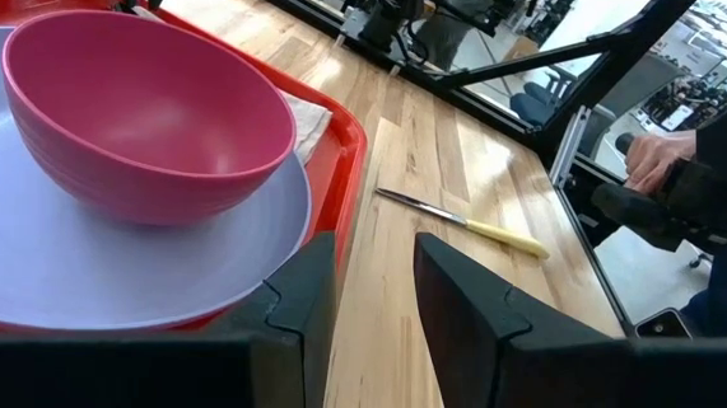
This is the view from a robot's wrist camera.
the pale napkin at <312, 116> distance from lens = 45.2 centimetres
the pale napkin at <312, 116> left-right offset = left 4.5 centimetres
